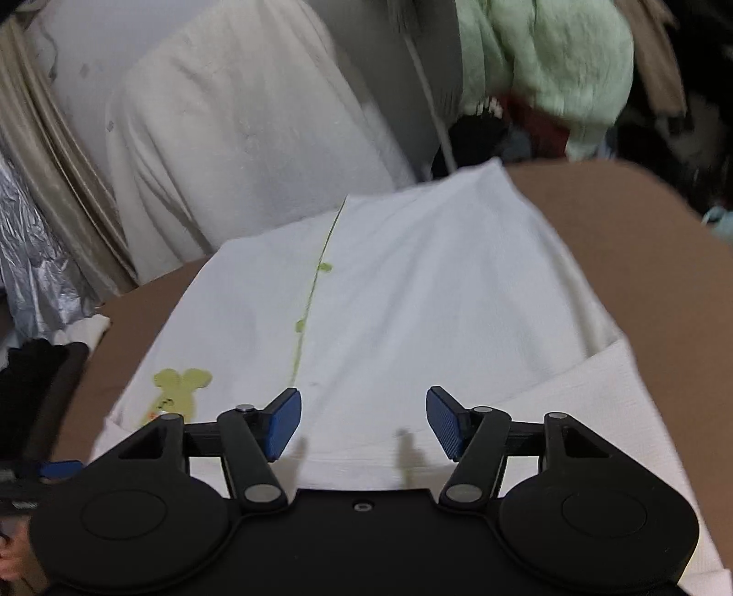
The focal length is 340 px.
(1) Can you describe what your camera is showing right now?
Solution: My black gripper is in front of a white cloth spread over a brown surface, with draped fabrics and a pale green puffy item in the background.
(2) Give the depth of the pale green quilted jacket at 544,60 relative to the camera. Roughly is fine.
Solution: 0.55 metres.
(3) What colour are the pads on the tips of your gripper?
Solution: Dark blue
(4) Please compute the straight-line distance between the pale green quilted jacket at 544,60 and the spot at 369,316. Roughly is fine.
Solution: 0.81 metres.
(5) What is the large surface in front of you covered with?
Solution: A spread-out white cloth
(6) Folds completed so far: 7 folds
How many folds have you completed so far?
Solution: 7 folds
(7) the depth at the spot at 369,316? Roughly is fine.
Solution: 0.27 metres.
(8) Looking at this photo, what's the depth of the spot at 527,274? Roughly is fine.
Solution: 0.24 metres.
